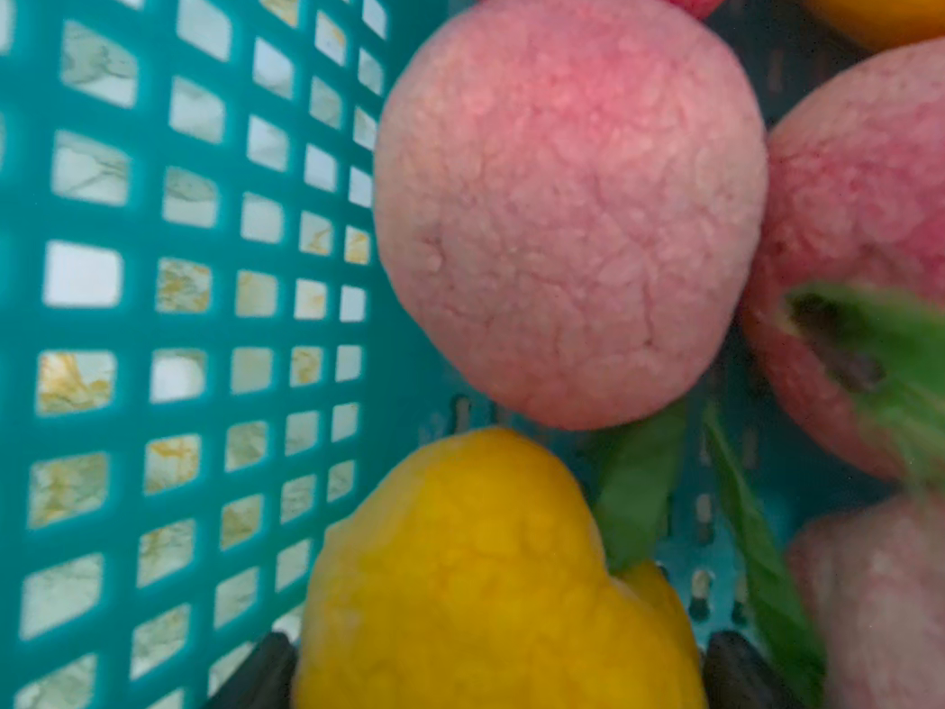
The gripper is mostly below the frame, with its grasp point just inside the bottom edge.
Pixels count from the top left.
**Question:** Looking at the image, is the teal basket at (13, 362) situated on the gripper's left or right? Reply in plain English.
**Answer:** Left, I think.

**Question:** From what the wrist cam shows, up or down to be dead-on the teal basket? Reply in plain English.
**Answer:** Needs to go up.

